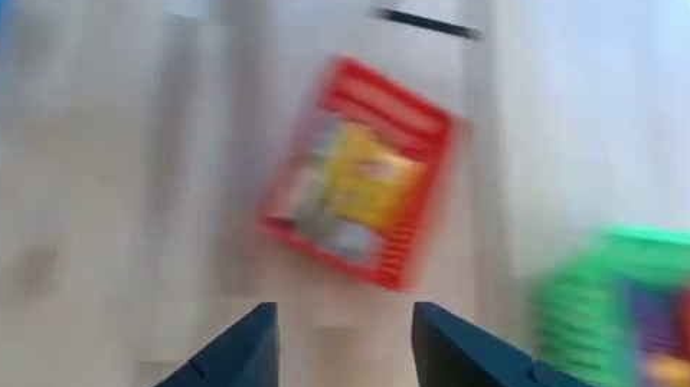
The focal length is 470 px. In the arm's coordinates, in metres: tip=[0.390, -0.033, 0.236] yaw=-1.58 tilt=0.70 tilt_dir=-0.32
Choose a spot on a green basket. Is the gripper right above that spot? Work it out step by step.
Green basket: pixel (587, 334)
Spot straight below the gripper: (240, 363)
Offset right in the image ≈ 0.283 m
Offset up in the image ≈ 0.027 m
Image right, in the arm's axes = (cos(yaw), sin(yaw)) = (cos(-1.58), sin(-1.58)) = (-0.009, -1.000)
Image up, in the arm's axes = (-sin(yaw), cos(yaw)) = (1.000, -0.009)
Move = offset right × image right + offset up × image up = 0.283 × (-0.009, -1.000) + 0.027 × (1.000, -0.009) = (0.024, -0.283) m
Goal = tip + move = (0.390, -0.033) + (0.024, -0.283) = (0.414, -0.316) m
Length of the move = √(0.024² + (-0.283)²) = 0.284 m
Lined up (within 0.02 m)? 0.284 ≥ 0.02, so no
